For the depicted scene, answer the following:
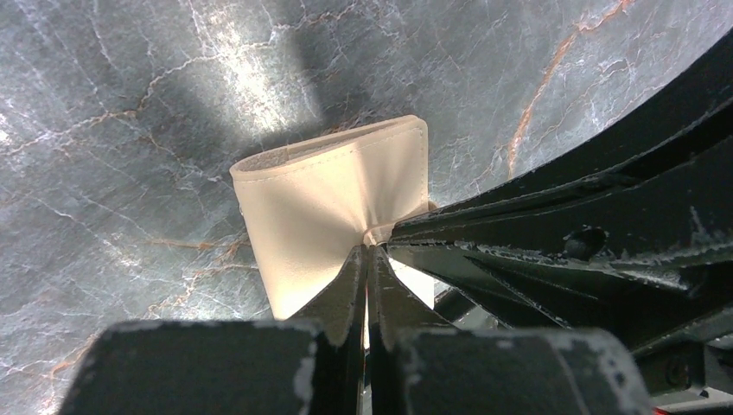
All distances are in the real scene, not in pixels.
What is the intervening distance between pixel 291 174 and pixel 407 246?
0.158ft

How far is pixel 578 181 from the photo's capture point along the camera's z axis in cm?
9.3

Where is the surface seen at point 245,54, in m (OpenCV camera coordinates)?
(-0.039, -0.047, 0.114)

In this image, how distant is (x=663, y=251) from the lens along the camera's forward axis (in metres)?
0.07

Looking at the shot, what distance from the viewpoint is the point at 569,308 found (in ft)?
0.36

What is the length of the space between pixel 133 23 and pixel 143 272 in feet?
0.25

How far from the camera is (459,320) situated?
247mm

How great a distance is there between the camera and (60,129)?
99mm

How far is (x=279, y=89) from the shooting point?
0.407ft

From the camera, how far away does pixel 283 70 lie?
12.2cm

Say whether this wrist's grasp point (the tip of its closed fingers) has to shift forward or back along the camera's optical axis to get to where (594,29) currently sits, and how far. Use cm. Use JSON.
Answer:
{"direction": "forward", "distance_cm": 4.4}

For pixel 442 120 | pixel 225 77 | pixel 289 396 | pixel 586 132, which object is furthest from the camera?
pixel 586 132

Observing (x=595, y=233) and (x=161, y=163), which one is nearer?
(x=595, y=233)

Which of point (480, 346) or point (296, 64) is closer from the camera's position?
point (480, 346)

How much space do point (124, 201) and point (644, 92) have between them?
299mm

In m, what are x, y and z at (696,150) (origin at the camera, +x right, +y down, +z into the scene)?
(0.065, -0.012, 0.074)

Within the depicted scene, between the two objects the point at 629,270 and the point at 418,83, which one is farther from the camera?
the point at 418,83

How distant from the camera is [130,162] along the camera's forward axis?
0.11 m

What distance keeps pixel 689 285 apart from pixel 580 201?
0.089 ft

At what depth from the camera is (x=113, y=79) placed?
0.328 feet

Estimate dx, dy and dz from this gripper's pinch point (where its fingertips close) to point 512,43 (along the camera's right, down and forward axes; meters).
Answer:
(0.065, -0.093, 0.019)

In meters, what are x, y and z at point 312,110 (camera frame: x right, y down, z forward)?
(-0.021, -0.035, 0.133)

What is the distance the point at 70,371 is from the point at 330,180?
11.1 cm

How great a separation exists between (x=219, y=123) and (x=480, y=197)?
8.6cm

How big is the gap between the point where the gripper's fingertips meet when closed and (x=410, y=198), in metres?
0.03

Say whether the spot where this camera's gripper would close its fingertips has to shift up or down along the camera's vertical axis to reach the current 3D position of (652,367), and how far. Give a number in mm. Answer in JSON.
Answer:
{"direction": "down", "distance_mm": 20}

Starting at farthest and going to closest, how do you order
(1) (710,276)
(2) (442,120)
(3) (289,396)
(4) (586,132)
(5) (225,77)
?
(4) (586,132) → (2) (442,120) → (5) (225,77) → (1) (710,276) → (3) (289,396)
